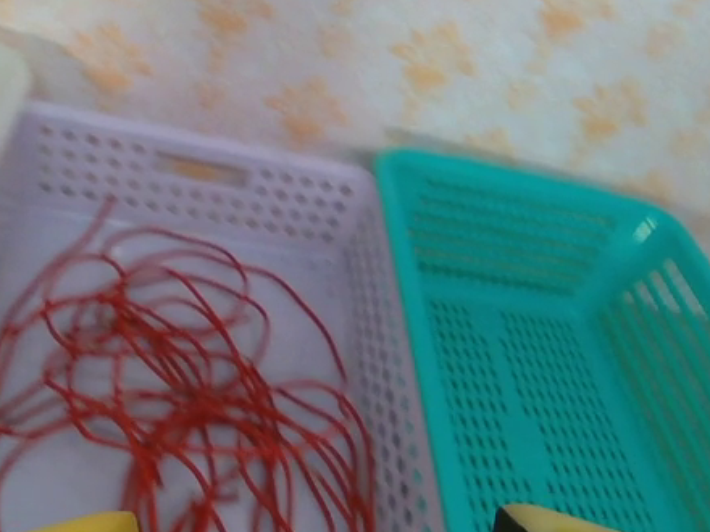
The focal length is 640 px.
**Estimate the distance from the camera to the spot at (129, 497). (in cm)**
31.9 centimeters.

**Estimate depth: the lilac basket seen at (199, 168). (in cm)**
44.1 centimeters.

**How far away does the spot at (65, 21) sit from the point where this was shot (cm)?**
41.3 centimeters.

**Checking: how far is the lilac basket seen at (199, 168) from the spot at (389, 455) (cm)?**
23.4 centimeters.

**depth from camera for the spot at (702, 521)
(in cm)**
42.2 centimeters.

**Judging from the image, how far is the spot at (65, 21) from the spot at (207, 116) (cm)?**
11.1 centimeters.

